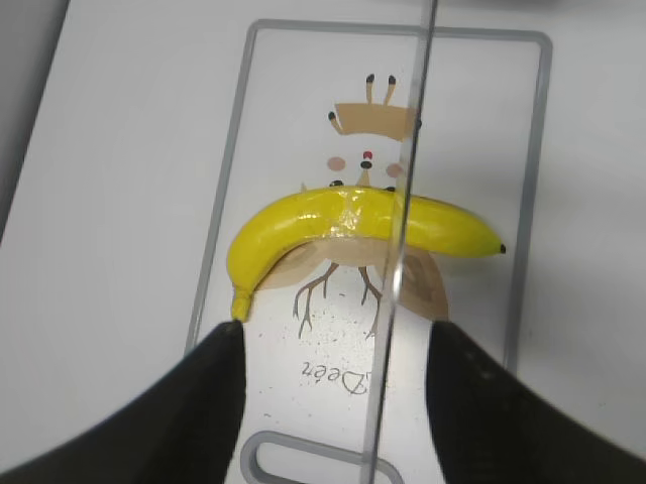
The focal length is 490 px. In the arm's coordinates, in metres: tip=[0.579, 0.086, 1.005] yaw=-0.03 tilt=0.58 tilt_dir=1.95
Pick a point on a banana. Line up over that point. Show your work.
Banana: at (308, 216)
Going straight down, the gripper lands at: (413, 332)
Gap right in the picture ≈ -0.062 m
Gap up in the picture ≈ 0.074 m
Picture right, in the arm's axes = (cos(yaw), sin(yaw)) = (cos(-0.03), sin(-0.03)) = (1.000, -0.030)
Picture up, in the arm's axes = (-sin(yaw), cos(yaw)) = (0.030, 1.000)
Move = gap right × picture right + gap up × picture up = -0.062 × (1.000, -0.030) + 0.074 × (0.030, 1.000) = (-0.060, 0.076) m
New position = tip + move = (0.579, 0.086) + (-0.060, 0.076) = (0.519, 0.162) m
Length of the move = √((-0.060)² + 0.076²) = 0.097 m
Lined up before the move (within 0.02 m)? 0.097 ≥ 0.02, so no
